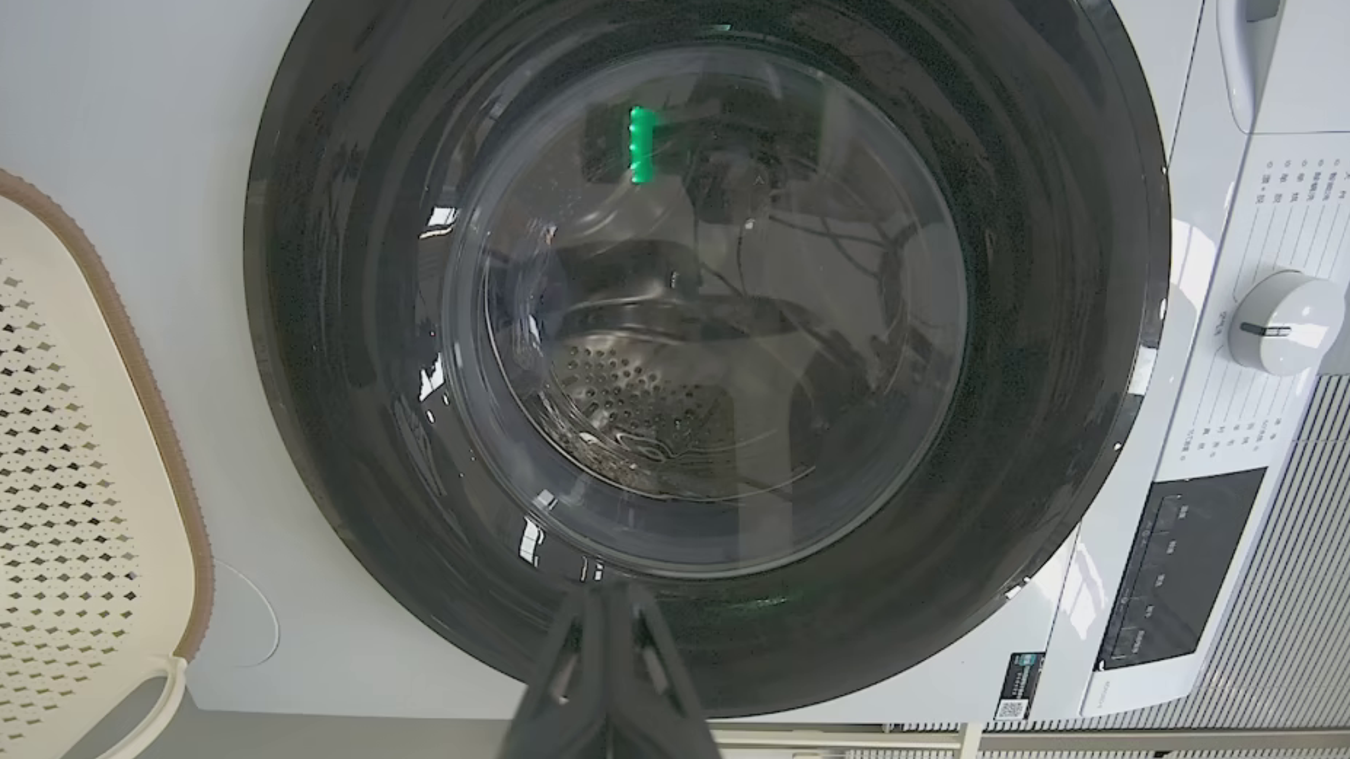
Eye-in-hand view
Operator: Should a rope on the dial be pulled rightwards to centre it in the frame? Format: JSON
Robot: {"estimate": "no"}
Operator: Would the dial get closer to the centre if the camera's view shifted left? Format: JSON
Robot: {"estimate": "no"}
